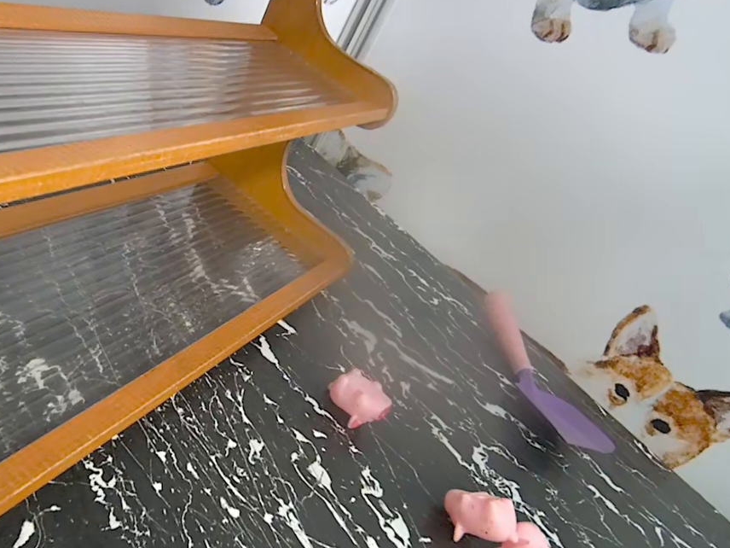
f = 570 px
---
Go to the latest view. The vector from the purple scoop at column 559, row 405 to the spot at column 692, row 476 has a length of 208 millimetres.
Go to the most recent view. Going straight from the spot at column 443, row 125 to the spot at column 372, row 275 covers 272 millimetres.
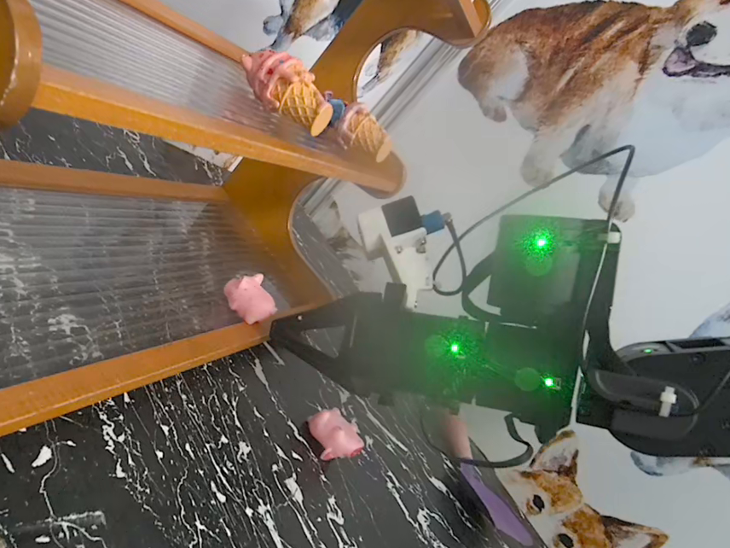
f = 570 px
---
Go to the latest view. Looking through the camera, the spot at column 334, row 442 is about 470 millimetres away.
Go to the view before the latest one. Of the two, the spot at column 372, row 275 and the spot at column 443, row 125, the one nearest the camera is the spot at column 372, row 275.
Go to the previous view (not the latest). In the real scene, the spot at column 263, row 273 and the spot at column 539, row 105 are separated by 426 millimetres, point to point.
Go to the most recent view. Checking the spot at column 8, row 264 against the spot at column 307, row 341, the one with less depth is the spot at column 8, row 264.
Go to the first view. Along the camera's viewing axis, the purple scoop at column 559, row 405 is 626 millimetres out.
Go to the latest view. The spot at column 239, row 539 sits 329 millimetres from the camera.
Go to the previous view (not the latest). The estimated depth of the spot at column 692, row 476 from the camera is 731 millimetres.
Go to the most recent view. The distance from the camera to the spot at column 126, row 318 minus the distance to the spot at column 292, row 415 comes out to -101 millimetres.
